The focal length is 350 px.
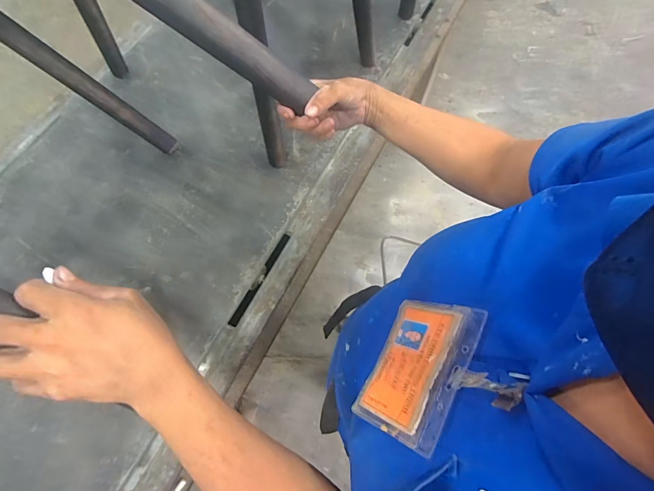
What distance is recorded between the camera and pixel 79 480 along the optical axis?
560 millimetres

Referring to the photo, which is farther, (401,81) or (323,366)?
(323,366)

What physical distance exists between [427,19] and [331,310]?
100.5 cm

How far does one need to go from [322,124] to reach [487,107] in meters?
1.679

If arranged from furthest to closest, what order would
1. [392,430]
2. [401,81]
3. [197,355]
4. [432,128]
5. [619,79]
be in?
[619,79] > [401,81] > [197,355] > [432,128] > [392,430]

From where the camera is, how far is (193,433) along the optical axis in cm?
25.6

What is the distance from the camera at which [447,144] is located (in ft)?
1.420

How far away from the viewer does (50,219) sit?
0.721m

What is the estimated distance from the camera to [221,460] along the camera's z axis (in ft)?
0.838

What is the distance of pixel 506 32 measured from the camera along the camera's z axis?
1960mm

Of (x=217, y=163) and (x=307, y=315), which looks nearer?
(x=217, y=163)

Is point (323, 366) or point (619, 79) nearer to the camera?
point (323, 366)

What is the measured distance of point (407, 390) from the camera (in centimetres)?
25.0

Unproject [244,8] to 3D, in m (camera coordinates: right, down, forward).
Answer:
(-0.118, -0.338, 0.502)

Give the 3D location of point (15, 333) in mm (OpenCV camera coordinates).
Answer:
(-202, 57, 228)

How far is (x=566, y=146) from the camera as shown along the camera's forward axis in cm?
29.8

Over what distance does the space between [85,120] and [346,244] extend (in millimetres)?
966

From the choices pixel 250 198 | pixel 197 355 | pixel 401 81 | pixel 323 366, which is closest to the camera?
pixel 197 355

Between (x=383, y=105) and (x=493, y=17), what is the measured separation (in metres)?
2.088

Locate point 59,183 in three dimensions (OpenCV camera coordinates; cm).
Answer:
(-57.2, -13.3, 75.0)

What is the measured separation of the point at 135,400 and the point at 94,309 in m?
0.075

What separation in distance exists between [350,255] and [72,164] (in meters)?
0.983

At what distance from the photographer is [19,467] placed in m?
0.566
